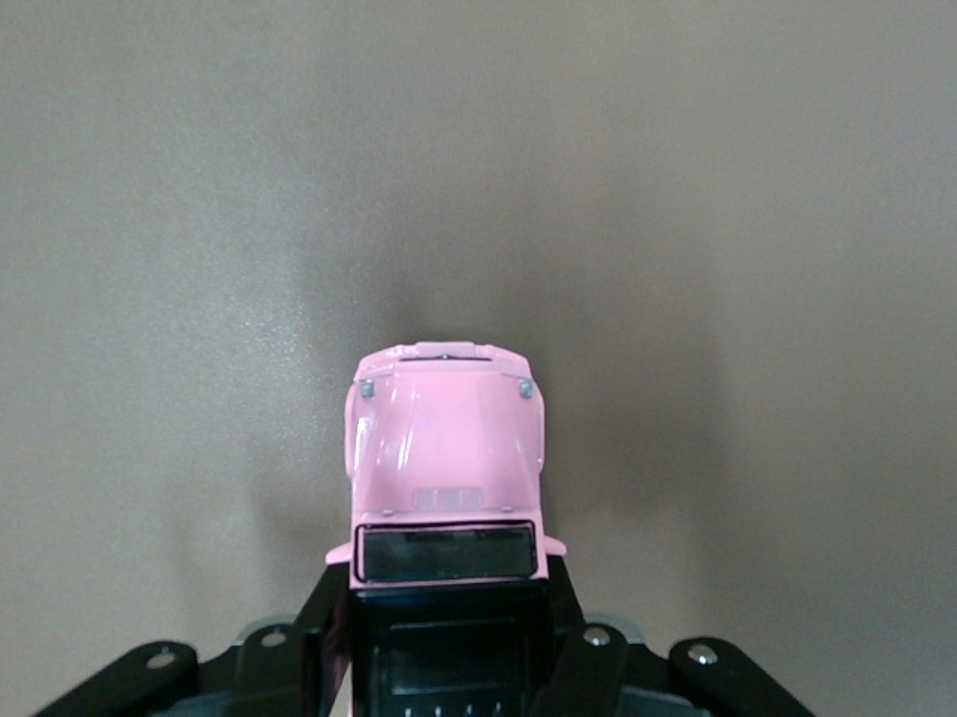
Question: Would you mind estimating how wide the jeep is?
Answer: 0.050 m

